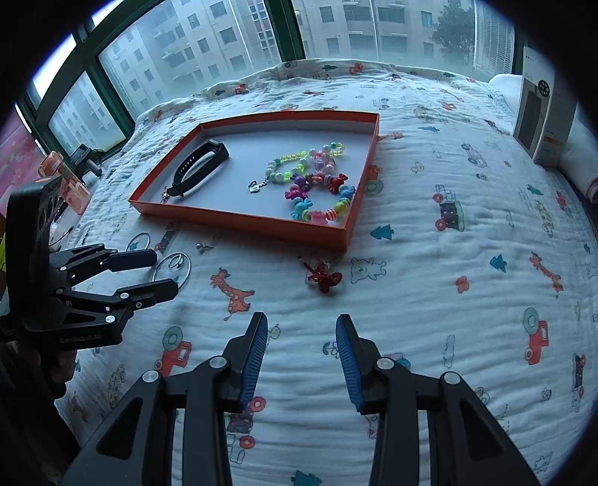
- Say which is nearer to the lens: the point at x=351, y=356 or the red charm at x=324, y=278.
- The point at x=351, y=356
- does the point at x=194, y=217 sit further than 4.1 in away from the lens
- Yep
- What is the depth value of the point at x=392, y=245?
- 6.6 in
- In this picture, how far from the camera is the point at x=312, y=398?
- 4.9 in
- How far back from the lens is the point at x=472, y=156?
- 8.0 in
- What distance separates the point at x=236, y=390 from the camera?
- 2.7 in
